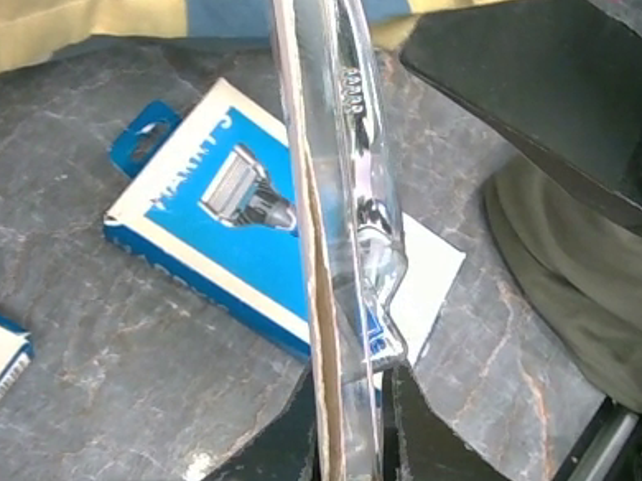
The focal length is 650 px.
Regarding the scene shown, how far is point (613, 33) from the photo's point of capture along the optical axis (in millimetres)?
161

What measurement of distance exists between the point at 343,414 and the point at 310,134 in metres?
0.038

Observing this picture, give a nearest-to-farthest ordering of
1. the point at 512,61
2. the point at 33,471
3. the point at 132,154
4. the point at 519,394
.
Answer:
the point at 512,61 < the point at 33,471 < the point at 132,154 < the point at 519,394

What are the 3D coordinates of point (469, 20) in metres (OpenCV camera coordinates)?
(0.036, -0.052, 0.156)

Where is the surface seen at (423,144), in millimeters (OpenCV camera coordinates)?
(78, -72, 488)

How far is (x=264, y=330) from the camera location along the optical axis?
36.8cm

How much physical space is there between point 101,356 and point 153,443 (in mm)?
54

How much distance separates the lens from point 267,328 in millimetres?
364

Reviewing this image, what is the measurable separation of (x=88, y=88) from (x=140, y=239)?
0.385 feet

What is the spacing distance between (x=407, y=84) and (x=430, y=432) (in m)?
0.438

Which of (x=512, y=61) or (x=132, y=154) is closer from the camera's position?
(x=512, y=61)

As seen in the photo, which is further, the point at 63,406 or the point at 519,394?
the point at 519,394

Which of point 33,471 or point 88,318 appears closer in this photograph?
point 33,471

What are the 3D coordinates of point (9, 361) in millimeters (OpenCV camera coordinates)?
(-141, 55, 300)

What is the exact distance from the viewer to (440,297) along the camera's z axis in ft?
1.309

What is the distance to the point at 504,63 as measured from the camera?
0.157 meters

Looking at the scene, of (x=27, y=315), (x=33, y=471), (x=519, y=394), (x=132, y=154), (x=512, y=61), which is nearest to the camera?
(x=512, y=61)

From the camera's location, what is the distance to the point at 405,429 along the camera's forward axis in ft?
0.316

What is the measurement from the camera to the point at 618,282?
16.44 inches

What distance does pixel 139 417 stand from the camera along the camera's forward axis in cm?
34.2

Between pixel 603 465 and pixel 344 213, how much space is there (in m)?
0.423

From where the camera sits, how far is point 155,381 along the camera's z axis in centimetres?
35.2
